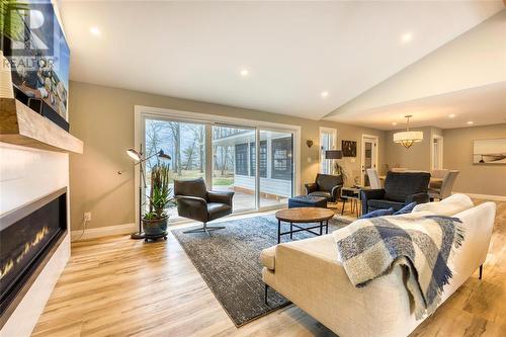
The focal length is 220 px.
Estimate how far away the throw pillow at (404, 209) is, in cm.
180.2
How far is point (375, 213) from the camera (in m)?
1.80
